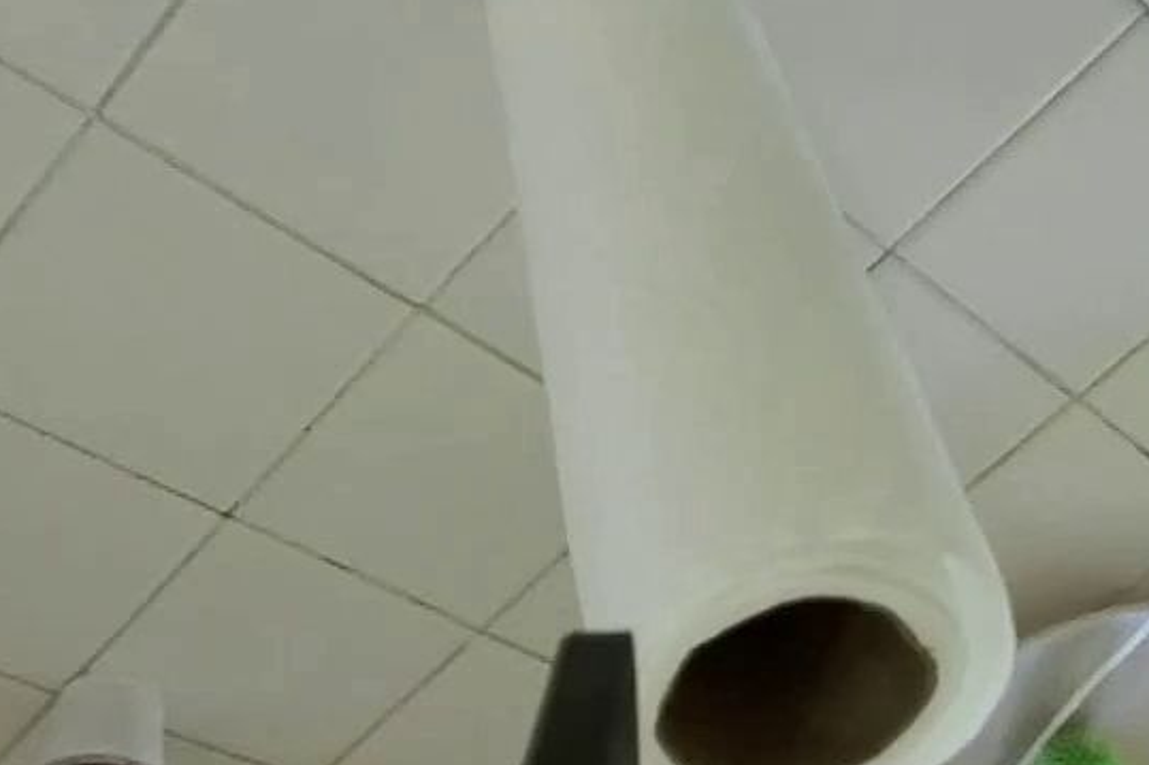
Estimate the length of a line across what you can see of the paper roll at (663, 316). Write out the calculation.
Physical size: about 5.9 cm
Edges: (544, 359), (859, 246)
Size in pixels = sqrt((859 - 544)^2 + (359 - 246)^2) = 335 px
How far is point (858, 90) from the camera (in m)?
0.484
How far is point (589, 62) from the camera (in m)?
0.319
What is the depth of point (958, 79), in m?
0.487
